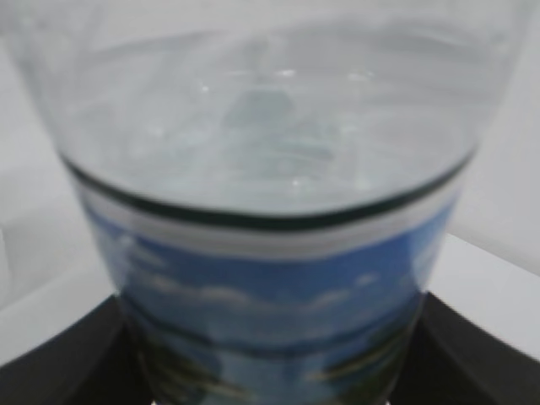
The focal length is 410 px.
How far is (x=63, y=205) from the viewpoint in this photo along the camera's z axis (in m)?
0.410

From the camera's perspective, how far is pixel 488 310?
35.0 cm

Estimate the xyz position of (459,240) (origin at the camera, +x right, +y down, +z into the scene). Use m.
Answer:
(0.188, 0.054, 0.419)

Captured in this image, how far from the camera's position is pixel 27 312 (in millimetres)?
311

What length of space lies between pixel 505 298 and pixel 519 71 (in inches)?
7.53

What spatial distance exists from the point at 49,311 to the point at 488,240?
398 millimetres

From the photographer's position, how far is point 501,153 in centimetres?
37.0

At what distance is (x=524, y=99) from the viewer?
338 millimetres

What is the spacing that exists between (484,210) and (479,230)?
0.025 metres

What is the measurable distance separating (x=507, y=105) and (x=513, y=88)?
0.052 feet

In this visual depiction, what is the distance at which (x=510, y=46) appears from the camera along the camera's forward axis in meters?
0.331

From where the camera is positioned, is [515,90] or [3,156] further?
[3,156]

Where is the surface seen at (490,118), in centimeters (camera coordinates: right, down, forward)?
(18.8, -5.9, 35.9)

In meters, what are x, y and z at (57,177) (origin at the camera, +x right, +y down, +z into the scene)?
(-0.227, -0.010, 0.443)

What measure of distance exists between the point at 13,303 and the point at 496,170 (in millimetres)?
417

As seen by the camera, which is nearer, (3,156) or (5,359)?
(5,359)

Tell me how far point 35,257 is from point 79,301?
0.068 meters

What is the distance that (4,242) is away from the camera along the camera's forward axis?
0.363 m

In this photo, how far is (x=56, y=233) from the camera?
37.9 cm

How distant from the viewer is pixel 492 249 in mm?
417
